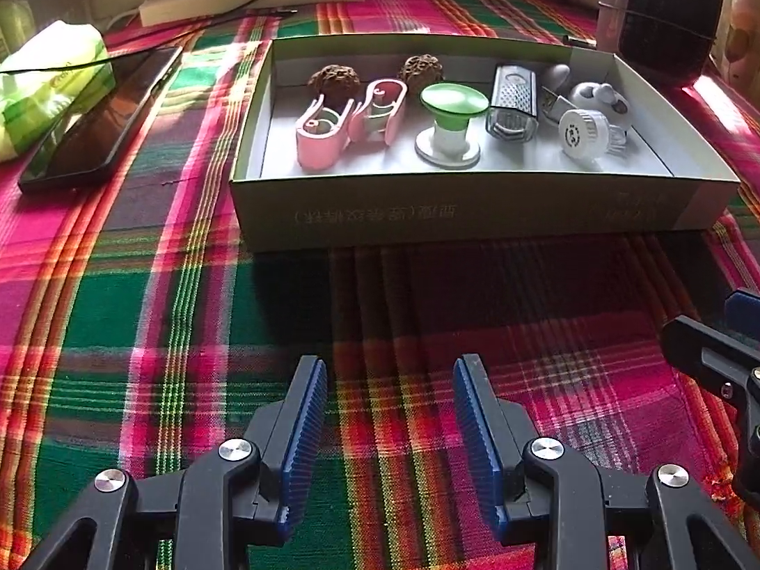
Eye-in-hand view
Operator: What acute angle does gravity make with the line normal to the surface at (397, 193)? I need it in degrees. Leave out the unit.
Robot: 89
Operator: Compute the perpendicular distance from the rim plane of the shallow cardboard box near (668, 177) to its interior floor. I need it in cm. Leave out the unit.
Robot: 3.6
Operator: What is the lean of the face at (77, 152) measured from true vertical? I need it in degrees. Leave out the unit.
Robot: 88
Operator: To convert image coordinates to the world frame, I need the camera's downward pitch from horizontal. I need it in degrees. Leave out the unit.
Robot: 53
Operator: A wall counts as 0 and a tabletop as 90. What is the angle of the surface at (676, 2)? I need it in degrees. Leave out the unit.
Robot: 5
